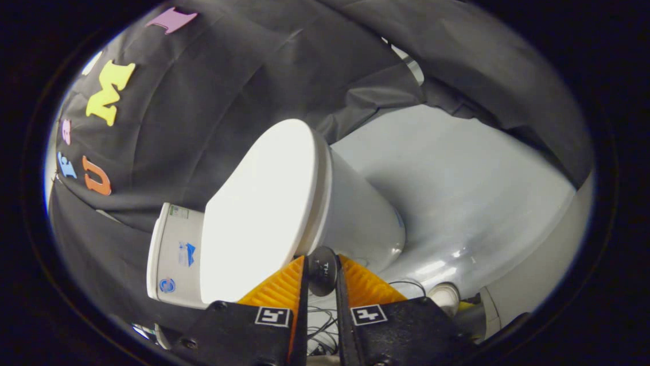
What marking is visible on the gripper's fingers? Each side of the gripper bears a square black-and-white fiducial marker.
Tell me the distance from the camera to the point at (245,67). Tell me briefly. 0.562 meters, roughly.
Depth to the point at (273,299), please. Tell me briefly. I'd say 0.079 meters.
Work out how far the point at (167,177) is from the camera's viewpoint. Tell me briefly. Maybe 0.773 meters.
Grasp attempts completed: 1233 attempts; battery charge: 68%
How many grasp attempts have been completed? A total of 1233 grasp attempts have been completed.
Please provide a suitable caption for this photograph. A robotic gripper faces a white toilet with its lid closed, set against dark cloth decorated with colourful letters.
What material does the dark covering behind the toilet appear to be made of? Black fabric
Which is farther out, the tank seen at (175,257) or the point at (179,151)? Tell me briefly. The point at (179,151) sits farther back.
